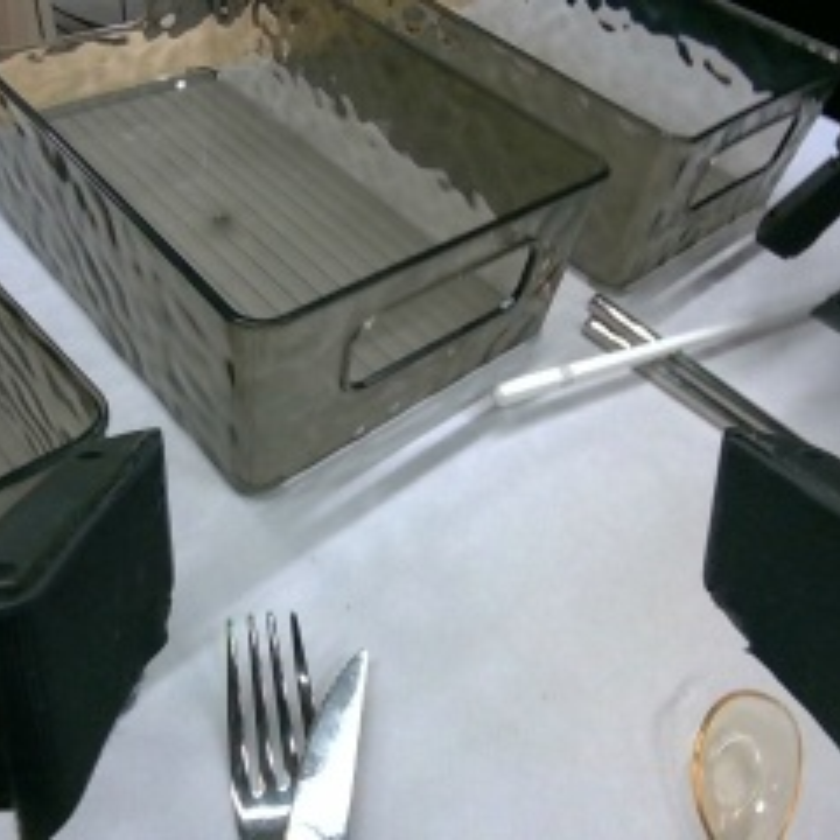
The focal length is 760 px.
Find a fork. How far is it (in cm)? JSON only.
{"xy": [260, 796], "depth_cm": 18.5}
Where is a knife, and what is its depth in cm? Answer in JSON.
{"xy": [327, 771], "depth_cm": 18.8}
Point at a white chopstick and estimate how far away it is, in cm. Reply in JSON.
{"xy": [596, 369], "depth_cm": 29.2}
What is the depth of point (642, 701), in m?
0.217
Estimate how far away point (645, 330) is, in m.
0.320
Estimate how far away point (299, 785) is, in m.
0.185
